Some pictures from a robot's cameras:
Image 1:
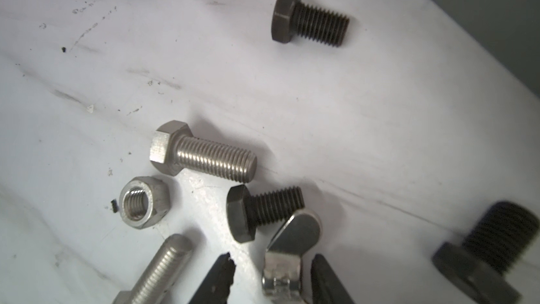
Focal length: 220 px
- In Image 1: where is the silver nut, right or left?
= left
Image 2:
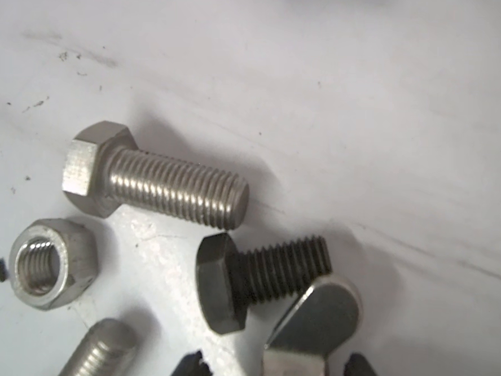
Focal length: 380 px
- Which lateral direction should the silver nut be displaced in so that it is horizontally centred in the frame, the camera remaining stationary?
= right
